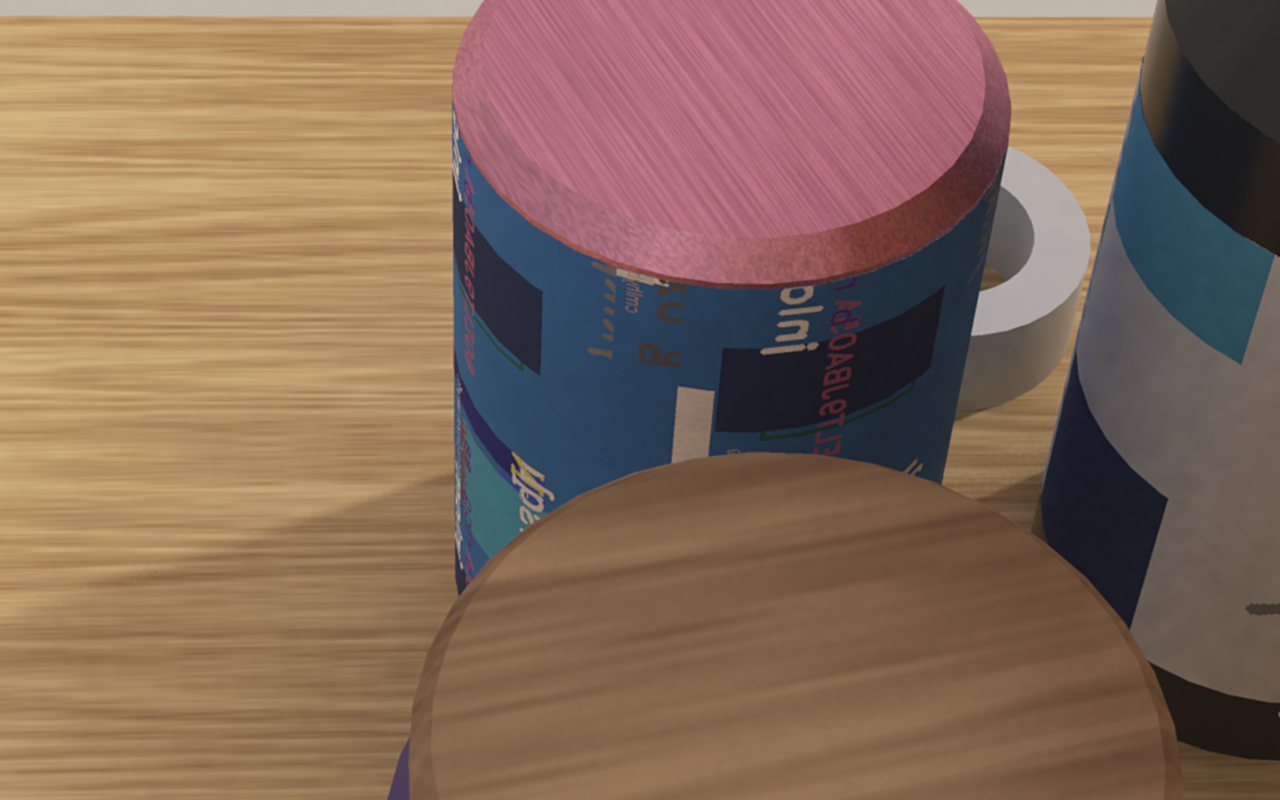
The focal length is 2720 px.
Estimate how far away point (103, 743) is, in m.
0.412
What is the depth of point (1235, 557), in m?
0.388
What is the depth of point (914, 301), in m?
0.349
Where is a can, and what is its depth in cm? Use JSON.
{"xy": [711, 239], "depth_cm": 33.4}
